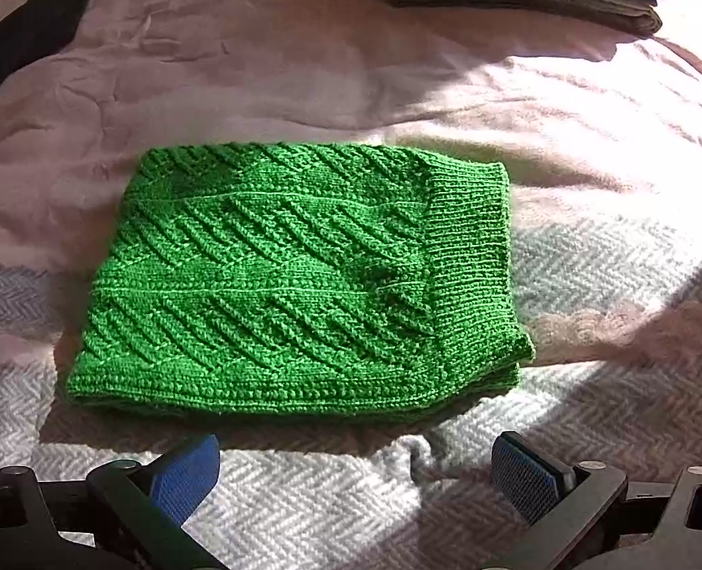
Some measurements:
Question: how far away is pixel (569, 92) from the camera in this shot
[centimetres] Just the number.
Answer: 37.1

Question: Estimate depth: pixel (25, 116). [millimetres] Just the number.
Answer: 460

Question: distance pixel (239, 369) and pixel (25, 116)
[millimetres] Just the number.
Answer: 440

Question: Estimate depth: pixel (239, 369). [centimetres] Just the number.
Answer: 27.7

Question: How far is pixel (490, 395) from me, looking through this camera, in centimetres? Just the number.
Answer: 28.7

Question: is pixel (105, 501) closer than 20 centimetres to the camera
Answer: yes

